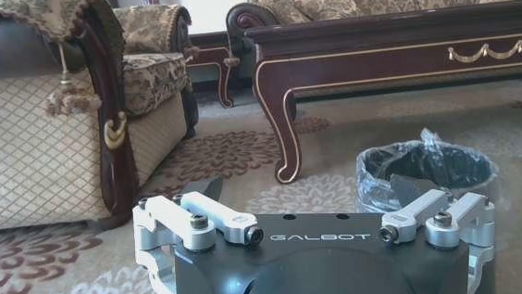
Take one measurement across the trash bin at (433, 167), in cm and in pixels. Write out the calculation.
True size ≈ 22.6 cm
Edge pixels: (356, 174), (494, 163)
Apparent size = √((494 − 356)² + (174 − 163)²) = 138 px
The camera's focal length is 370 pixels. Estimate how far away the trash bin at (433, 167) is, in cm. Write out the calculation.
Distance = focal length × true size ÷ apparent size = 370 × 22.6 ÷ 138 = 60.6 cm
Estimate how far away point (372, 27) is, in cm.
109.2
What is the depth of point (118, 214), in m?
1.027
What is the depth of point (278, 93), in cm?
115.1
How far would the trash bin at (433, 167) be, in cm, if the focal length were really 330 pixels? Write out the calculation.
Distance = focal length × true size ÷ apparent size = 330 × 22.6 ÷ 138 = 54.0 cm
